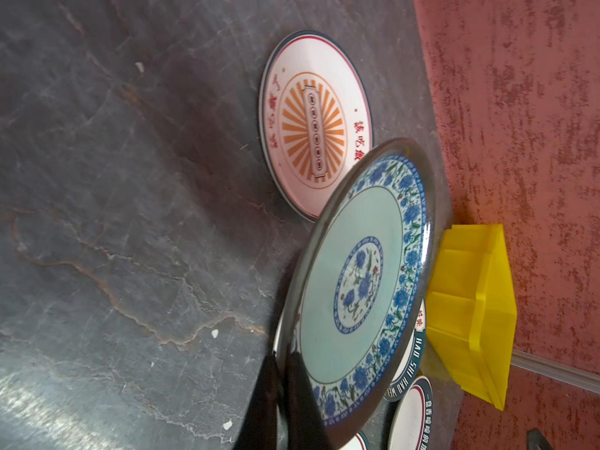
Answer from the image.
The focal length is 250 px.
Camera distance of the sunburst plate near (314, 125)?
273 millimetres.
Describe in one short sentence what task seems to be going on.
A gripper is picking up or moving a floral plate among other plates.
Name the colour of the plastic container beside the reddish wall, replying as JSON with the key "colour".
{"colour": "yellow"}
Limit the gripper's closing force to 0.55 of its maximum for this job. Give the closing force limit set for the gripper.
0.55 of maximum
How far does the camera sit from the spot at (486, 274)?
472 millimetres.
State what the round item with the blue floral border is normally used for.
Serving or holding food
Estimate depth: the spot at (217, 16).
197 millimetres.
